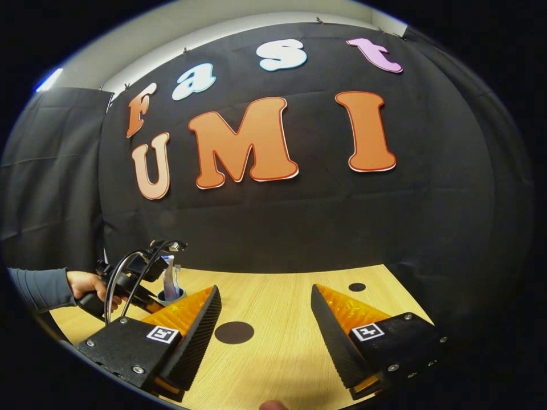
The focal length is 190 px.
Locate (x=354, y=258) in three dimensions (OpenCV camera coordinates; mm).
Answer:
(272, 198, 541)

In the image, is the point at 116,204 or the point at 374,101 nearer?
the point at 374,101

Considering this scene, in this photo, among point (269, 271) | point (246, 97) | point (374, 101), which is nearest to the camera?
point (374, 101)

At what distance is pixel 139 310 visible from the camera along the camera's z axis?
0.34 meters

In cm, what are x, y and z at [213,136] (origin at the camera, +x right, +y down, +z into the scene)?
(-19.6, -25.8, 54.4)

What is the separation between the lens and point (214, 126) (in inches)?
21.10

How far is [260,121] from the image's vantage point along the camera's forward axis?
1.640 feet

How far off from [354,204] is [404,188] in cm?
17.7

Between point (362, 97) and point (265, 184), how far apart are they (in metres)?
0.44

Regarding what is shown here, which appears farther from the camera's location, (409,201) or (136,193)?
(136,193)

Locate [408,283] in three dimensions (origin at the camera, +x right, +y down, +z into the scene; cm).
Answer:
(52.0, 33.1, 48.7)

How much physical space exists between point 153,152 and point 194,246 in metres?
0.49

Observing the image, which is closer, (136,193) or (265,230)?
(265,230)

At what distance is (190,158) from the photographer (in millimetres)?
584

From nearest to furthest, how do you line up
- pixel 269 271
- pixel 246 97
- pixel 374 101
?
pixel 374 101, pixel 246 97, pixel 269 271

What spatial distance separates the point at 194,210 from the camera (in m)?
0.63

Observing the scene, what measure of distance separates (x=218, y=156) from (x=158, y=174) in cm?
30.6

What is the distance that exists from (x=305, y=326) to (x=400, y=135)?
628 millimetres

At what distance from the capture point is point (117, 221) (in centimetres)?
68.7

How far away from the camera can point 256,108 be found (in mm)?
495

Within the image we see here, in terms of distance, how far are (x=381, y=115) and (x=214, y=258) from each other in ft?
2.65

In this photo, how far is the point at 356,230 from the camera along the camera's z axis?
1.698 ft

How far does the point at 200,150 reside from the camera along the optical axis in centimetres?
56.5
